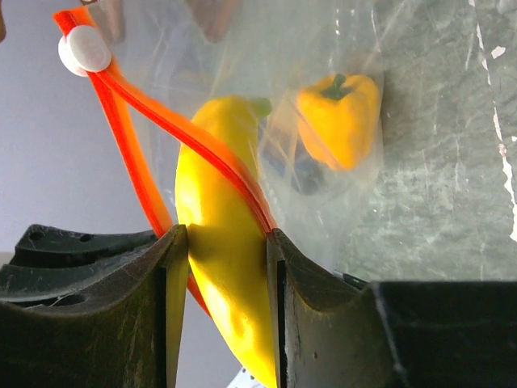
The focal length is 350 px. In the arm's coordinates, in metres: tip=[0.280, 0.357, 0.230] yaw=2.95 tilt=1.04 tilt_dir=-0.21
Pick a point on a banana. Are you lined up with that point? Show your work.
Banana: pixel (214, 212)
Where the gripper would land, going straight down: (229, 236)
Offset right in the image ~ -0.005 m
Offset up in the image ~ 0.013 m
Image right, in the arm's axes = (cos(yaw), sin(yaw)) = (cos(2.95), sin(2.95)) = (-0.982, 0.190)
Image up, in the arm's axes = (-sin(yaw), cos(yaw)) = (-0.190, -0.982)
Move = offset right * image right + offset up * image up = -0.005 * (-0.982, 0.190) + 0.013 * (-0.190, -0.982) = (0.002, -0.014) m
Target = tip + move = (0.280, 0.357) + (0.002, -0.014) = (0.282, 0.343) m
Distance to move = sqrt(0.002**2 + (-0.014)**2) = 0.014 m
Lined up (within 0.02 m)? 0.014 < 0.02, so yes
